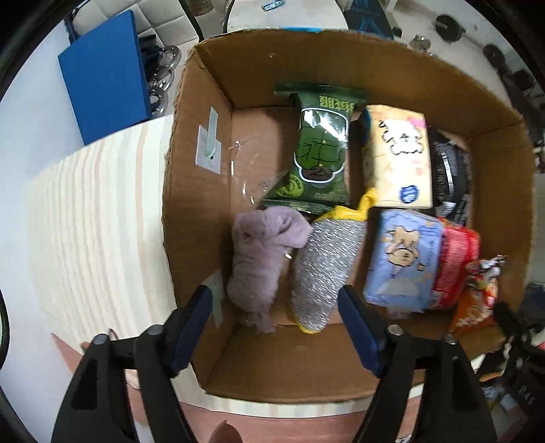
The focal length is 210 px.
Operator: Tell me how far into the scene the green packet at (320, 150) sits, measured from the camera. Measure in centimeters. Leave out the unit.
Robot: 13.7
Operator: Checking: how far is the table at (102, 218) from my camera right now (centimeters)? Leave out the unit.
Robot: 21.7
Operator: For my depth test, please say which of the blue pack at (402, 262) and pixel (192, 193) is the farther object.
Robot: blue pack at (402, 262)
Operator: which is deeper pixel (435, 281) or the cardboard box at (190, 190)
Robot: pixel (435, 281)
Operator: Is the distance from the camera to pixel (176, 183) smaller than the distance from the camera to the lilac cloth at (262, 258)?
Robot: yes
Operator: The cream tissue pack at (399, 153) — depth (centimeters)? Leave out the unit.
Robot: 13.6
Operator: I'd like the distance from the camera to the silver scrubber at (323, 269). Measure in centimeters. Leave out the unit.
Robot: 15.3
Operator: Need depth of pixel (250, 107) from the camera. Measure in centimeters. Leave out the unit.
Robot: 17.8
